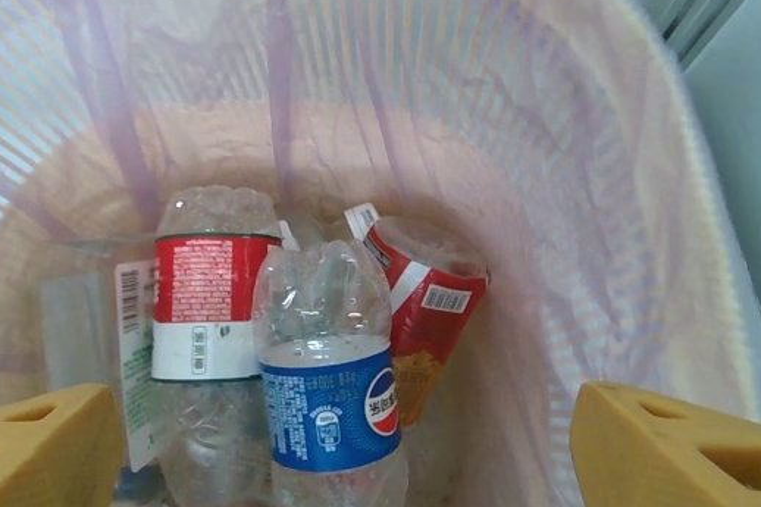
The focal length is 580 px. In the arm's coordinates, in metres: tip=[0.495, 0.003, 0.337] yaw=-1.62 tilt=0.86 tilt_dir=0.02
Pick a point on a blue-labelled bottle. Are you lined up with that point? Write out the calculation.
Blue-labelled bottle: pixel (328, 396)
Where the gripper would land if lowered vertically: (375, 431)
Offset right in the picture ≈ -0.018 m
Offset up in the picture ≈ 0.012 m
Picture right, in the arm's axes = (cos(yaw), sin(yaw)) = (cos(-1.62), sin(-1.62)) = (-0.049, -0.999)
Picture up, in the arm's axes = (-sin(yaw), cos(yaw)) = (0.999, -0.049)
Move = offset right * picture right + offset up * picture up = -0.018 * (-0.049, -0.999) + 0.012 * (0.999, -0.049) = (0.013, 0.017) m
Target = tip + move = (0.495, 0.003) + (0.013, 0.017) = (0.508, 0.020) m
Distance to move = sqrt(0.013^2 + 0.017^2) = 0.021 m
Lined up (within 0.02 m)? 0.021 >= 0.02, so no
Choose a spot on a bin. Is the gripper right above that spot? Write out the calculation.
Bin: pixel (532, 144)
Where the gripper would land if lowered vertically: (375, 431)
Offset right in the picture ≈ 0.059 m
Offset up in the picture ≈ 0.090 m
Picture right, in the arm's axes = (cos(yaw), sin(yaw)) = (cos(-1.62), sin(-1.62)) = (-0.049, -0.999)
Picture up, in the arm's axes = (-sin(yaw), cos(yaw)) = (0.999, -0.049)
Move = offset right * picture right + offset up * picture up = 0.059 * (-0.049, -0.999) + 0.090 * (0.999, -0.049) = (0.087, -0.063) m
Target = tip + move = (0.495, 0.003) + (0.087, -0.063) = (0.582, -0.060) m
Distance to move = sqrt(0.087^2 + (-0.063)^2) = 0.107 m
Lined up (within 0.02 m)? 0.107 >= 0.02, so no
